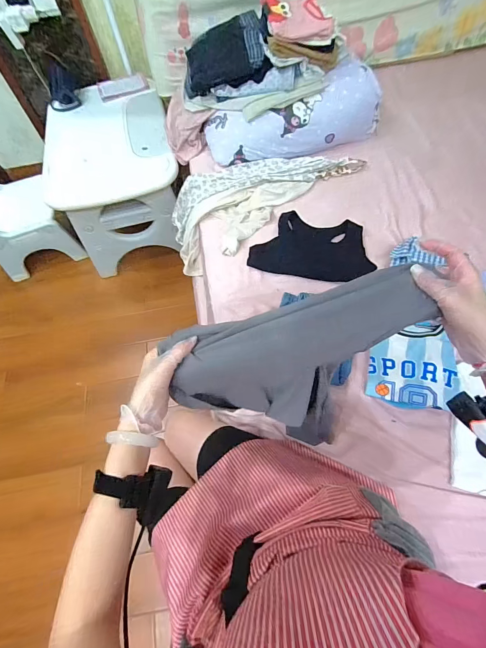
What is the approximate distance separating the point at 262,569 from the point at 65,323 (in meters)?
1.381

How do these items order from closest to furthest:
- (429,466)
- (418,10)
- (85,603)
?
(85,603)
(429,466)
(418,10)

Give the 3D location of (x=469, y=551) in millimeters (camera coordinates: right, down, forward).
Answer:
(386, 387, 548)

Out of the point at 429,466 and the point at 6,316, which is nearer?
the point at 429,466

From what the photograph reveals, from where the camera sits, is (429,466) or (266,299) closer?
(429,466)

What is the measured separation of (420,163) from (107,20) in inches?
53.97

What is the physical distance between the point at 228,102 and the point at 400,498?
115.6 centimetres

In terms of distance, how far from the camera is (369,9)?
1.158 m

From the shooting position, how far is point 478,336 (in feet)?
1.196

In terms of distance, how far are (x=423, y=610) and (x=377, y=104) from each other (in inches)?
48.55

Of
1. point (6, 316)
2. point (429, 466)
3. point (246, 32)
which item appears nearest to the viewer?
point (429, 466)

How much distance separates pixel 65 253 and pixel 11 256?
0.213 meters

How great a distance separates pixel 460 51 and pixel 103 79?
1.577 m

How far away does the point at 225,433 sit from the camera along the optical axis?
720mm

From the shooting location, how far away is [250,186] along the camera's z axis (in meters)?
0.994

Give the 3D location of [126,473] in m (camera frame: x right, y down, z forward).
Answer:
(-0.144, 0.185, 0.398)

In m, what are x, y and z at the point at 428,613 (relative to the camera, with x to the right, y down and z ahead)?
(0.145, 0.227, 0.253)

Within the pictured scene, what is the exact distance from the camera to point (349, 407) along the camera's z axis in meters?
0.695

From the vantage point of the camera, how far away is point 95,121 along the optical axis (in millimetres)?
1303

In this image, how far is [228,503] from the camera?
56.9cm

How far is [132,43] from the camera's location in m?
1.398

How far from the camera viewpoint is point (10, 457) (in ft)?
3.979

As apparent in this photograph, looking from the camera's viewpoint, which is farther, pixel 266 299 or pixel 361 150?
pixel 361 150
